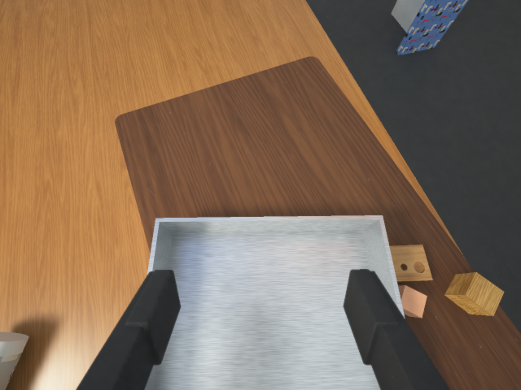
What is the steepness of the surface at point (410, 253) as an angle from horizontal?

about 0 deg

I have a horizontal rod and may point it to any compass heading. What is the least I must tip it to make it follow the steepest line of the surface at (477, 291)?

about 0 deg

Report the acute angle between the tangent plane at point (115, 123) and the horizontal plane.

about 5 deg

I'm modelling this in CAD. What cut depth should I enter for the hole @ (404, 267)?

about 1.1 centimeters

